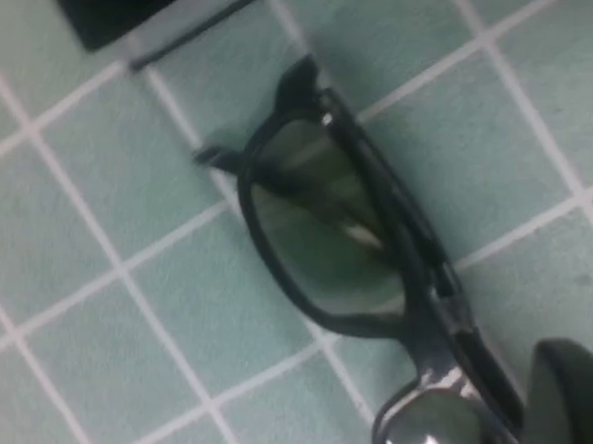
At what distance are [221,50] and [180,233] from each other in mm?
52

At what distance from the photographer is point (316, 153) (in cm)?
22.0

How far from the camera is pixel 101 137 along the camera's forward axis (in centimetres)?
22.7

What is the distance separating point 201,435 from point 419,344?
0.230 ft

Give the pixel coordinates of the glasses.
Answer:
(346, 238)

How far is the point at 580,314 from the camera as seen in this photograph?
22.0 cm

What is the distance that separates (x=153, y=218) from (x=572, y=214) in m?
0.115

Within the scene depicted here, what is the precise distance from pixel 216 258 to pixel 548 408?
0.444ft

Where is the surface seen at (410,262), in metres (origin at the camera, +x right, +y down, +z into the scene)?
(0.030, 0.011, 0.215)

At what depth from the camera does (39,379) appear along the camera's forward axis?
9.37 inches

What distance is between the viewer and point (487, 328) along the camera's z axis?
22.4 centimetres

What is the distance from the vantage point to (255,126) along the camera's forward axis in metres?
0.226

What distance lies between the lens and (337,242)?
22.3 cm

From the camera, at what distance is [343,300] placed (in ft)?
0.730

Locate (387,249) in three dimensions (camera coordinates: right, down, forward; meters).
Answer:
(0.025, 0.007, 0.221)
